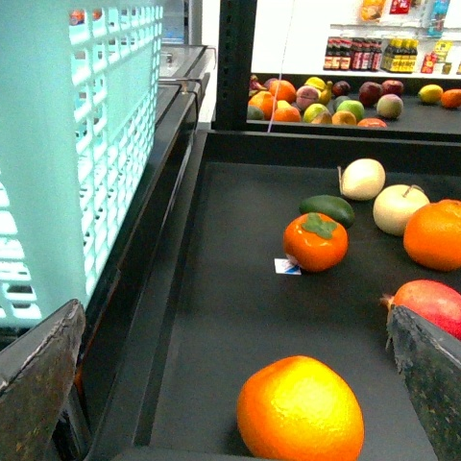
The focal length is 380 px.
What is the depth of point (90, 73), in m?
0.194
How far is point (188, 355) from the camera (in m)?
0.444
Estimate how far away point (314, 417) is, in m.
0.281
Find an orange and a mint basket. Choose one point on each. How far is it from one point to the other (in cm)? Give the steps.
Orange: at (301, 408), depth ≈ 28.6 cm
Mint basket: at (10, 155), depth ≈ 15.6 cm
Gap across the image ≈ 22.4 cm
Depth gap = 28.6 - 15.6 = 13.0 cm
Total distance = √(gap across the image² + depth gap²) = √(22.4² + 13.0²) = 25.9 cm
